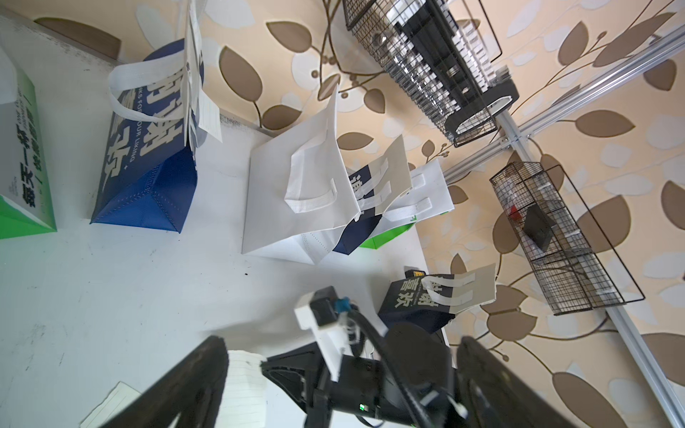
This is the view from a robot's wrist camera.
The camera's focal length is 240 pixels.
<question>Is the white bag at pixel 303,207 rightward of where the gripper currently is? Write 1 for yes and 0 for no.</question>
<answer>0</answer>
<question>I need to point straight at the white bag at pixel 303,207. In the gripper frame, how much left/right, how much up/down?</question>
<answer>left 62 millimetres / down 81 millimetres</answer>
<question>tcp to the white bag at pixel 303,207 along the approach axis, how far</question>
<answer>292 millimetres</answer>
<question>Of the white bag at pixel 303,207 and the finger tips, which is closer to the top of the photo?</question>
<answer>the white bag at pixel 303,207</answer>
